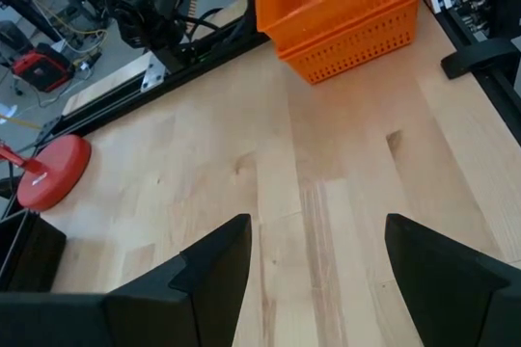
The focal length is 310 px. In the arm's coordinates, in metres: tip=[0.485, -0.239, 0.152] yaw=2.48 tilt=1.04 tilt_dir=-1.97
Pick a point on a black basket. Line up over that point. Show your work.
Black basket: pixel (20, 242)
Where the gripper would land: (390, 318)
Gap right in the image ≈ -0.422 m
Gap up in the image ≈ 0.114 m
Image right, in the arm's axes = (cos(yaw), sin(yaw)) = (cos(2.48), sin(2.48)) = (-0.789, 0.614)
Image up, in the arm's axes = (-sin(yaw), cos(yaw)) = (-0.614, -0.789)
Move = gap right × image right + gap up × image up = -0.422 × (-0.789, 0.614) + 0.114 × (-0.614, -0.789) = (0.263, -0.349) m
New position = tip + move = (0.485, -0.239) + (0.263, -0.349) = (0.748, -0.588) m
Distance to move = √(0.263² + (-0.349)²) = 0.437 m
Already lined up (within 0.02 m)? 0.437 ≥ 0.02, so no
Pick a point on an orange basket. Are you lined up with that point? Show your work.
Orange basket: pixel (292, 19)
Where the gripper would land: (390, 318)
Gap right in the image ≈ -0.028 m
Gap up in the image ≈ 0.253 m
Image right, in the arm's axes = (cos(yaw), sin(yaw)) = (cos(2.48), sin(2.48)) = (-0.789, 0.614)
Image up, in the arm's axes = (-sin(yaw), cos(yaw)) = (-0.614, -0.789)
Move = gap right × image right + gap up × image up = -0.028 × (-0.789, 0.614) + 0.253 × (-0.614, -0.789) = (-0.133, -0.217) m
New position = tip + move = (0.485, -0.239) + (-0.133, -0.217) = (0.352, -0.456) m
Distance to move = √((-0.133)² + (-0.217)²) = 0.255 m
Lined up (within 0.02 m)? 0.255 ≥ 0.02, so no
